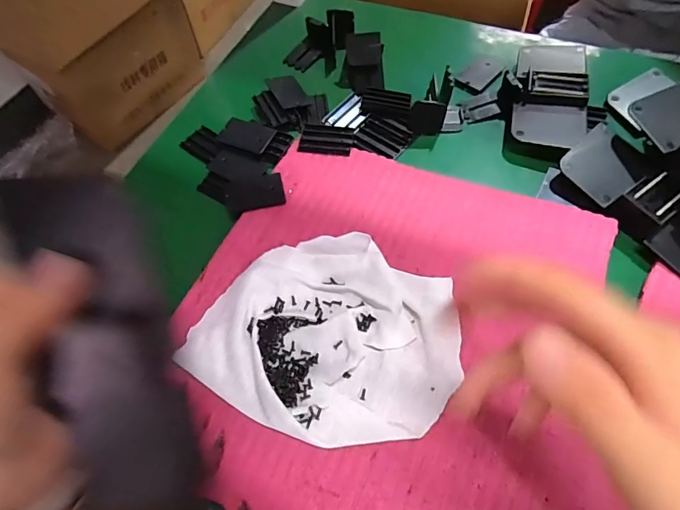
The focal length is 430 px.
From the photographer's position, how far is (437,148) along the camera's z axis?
0.442 m

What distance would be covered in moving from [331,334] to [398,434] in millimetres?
87

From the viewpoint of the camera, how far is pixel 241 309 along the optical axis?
34.5 centimetres

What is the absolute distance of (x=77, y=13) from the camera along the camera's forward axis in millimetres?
1059

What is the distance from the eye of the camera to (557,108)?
1.424ft

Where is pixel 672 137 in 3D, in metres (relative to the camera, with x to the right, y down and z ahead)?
(0.286, -0.101, 0.367)

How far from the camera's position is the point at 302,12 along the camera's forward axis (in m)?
0.550

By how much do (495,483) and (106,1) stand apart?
55.16 inches

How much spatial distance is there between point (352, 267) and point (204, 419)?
6.36 inches

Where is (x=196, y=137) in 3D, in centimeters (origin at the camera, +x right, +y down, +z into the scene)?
(-15.4, -12.6, 45.7)

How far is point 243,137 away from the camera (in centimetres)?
43.9

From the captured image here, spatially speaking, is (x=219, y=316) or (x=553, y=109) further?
(x=553, y=109)

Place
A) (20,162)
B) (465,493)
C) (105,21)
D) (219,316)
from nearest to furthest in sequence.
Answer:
1. (465,493)
2. (219,316)
3. (105,21)
4. (20,162)

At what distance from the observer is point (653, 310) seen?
13.41 inches

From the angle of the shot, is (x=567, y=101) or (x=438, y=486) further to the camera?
(x=567, y=101)

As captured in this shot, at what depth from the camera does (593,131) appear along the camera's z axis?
1.334 feet

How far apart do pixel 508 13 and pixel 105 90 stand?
1.180 meters

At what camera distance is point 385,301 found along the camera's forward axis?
33.6 centimetres

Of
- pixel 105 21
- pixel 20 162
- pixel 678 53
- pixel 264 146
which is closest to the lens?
pixel 264 146

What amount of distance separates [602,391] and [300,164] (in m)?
0.344

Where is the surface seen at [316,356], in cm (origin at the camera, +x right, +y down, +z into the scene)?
(-1.8, 7.8, 32.8)

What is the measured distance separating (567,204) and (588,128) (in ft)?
0.292
